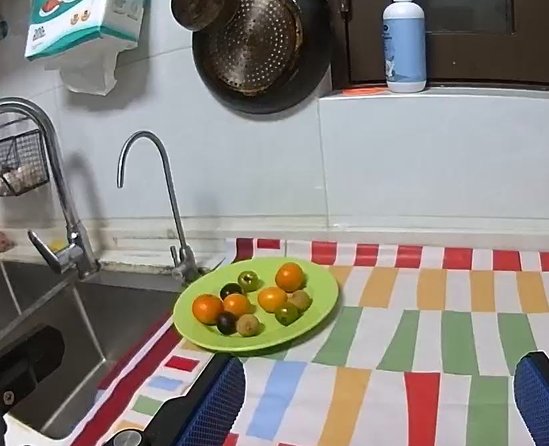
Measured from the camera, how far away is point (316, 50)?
0.535 metres

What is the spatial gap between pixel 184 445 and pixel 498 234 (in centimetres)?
58.3

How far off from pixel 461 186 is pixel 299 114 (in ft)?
0.874

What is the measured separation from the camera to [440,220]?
1.926ft

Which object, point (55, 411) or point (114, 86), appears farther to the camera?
point (114, 86)

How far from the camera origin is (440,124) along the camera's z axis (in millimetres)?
534

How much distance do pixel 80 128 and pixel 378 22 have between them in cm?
61.8

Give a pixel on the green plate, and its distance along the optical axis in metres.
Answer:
(319, 311), 0.485 metres

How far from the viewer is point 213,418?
0.095 meters

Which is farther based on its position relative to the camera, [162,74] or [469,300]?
[162,74]

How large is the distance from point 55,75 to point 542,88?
36.78 inches

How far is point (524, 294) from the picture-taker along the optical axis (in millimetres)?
455

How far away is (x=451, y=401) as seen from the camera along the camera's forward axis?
1.075ft

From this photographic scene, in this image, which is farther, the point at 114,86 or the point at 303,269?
the point at 114,86

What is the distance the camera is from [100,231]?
0.852 meters

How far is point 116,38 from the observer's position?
1.881 feet

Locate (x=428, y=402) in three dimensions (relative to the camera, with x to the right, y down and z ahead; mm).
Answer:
(136, 167, 334)

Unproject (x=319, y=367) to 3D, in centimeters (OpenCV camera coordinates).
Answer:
(4.3, 15.2, 41.4)
